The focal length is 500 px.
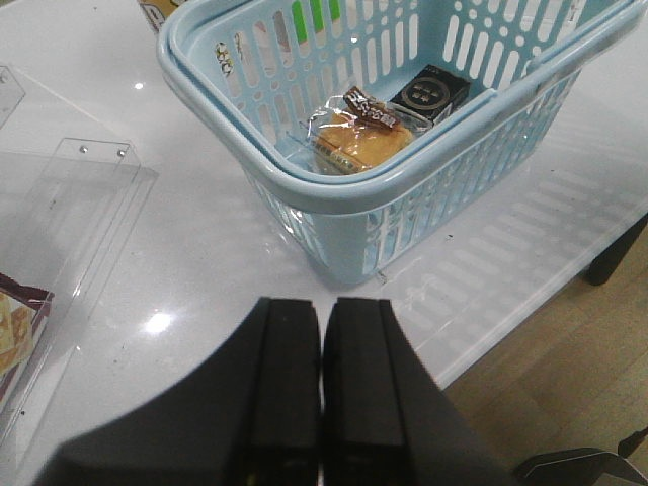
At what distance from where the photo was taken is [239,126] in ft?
0.999

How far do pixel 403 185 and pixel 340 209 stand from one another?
3.7 centimetres

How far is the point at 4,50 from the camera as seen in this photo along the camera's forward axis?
67.9 cm

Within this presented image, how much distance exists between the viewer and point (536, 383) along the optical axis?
1124mm

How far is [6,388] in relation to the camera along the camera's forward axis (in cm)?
40.1

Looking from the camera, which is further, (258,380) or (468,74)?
(468,74)

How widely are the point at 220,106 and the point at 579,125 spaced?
38.6 centimetres

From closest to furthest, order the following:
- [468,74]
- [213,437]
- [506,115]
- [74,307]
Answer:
1. [213,437]
2. [506,115]
3. [74,307]
4. [468,74]

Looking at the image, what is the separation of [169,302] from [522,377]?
0.946 metres

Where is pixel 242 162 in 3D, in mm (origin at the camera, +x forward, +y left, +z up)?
(301, 50, 35)

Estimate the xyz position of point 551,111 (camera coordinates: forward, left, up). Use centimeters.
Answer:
(41.3, -18.7, 9.0)

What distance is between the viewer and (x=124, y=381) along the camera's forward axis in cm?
41.1

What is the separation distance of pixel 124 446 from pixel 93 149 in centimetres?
56.1

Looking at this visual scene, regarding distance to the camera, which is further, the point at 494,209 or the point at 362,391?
the point at 494,209

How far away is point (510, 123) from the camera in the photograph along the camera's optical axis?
0.368 m

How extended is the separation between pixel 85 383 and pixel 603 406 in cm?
108.0

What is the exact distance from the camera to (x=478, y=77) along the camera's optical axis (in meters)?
0.520

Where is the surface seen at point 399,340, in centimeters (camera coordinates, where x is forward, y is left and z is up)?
(9.7, -1.5, -2.3)

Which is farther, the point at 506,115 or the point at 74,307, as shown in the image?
the point at 74,307

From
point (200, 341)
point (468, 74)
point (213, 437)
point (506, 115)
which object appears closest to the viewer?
point (213, 437)

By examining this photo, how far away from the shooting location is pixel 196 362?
1.361 feet

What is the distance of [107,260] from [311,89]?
257 mm

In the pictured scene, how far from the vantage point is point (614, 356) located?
113.9cm
